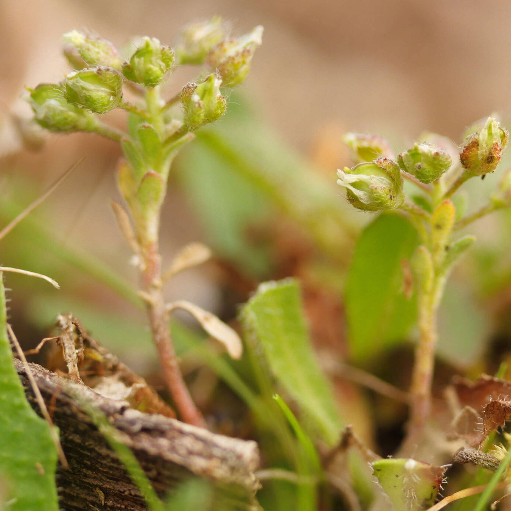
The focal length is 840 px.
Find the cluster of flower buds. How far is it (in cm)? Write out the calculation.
Position in the image: (143, 73)
Opposite edges: (26, 97), (259, 44)
Size in the image = sqrt((259 - 26)^2 + (97 - 44)^2) = 239 px
Physical size ≈ 1.1 cm
Depth = focal length * physical size / size in the image = 840 * 1.1 / 239 = 3.9 cm
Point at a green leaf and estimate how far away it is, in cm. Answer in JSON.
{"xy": [291, 353], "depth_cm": 4.7}
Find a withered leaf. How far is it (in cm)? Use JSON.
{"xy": [486, 406], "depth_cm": 3.8}
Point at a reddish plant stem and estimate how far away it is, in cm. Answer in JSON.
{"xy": [165, 335], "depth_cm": 4.3}
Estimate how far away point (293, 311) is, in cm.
4.7
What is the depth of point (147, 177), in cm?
4.0
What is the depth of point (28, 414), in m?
0.035
